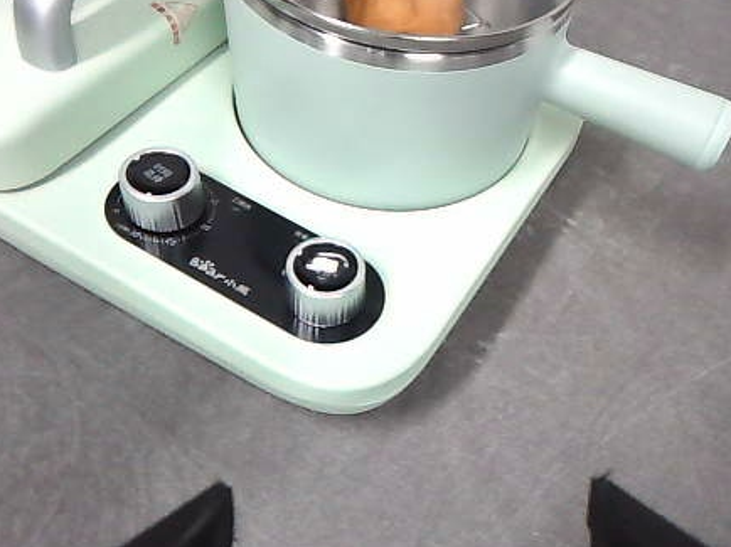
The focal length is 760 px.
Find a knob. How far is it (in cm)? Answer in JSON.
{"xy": [160, 182], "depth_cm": 32.5}
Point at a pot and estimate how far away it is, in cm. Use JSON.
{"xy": [378, 120], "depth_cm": 31.4}
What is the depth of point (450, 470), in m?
0.35
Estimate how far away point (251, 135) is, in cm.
36.6
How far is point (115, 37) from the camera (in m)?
0.35
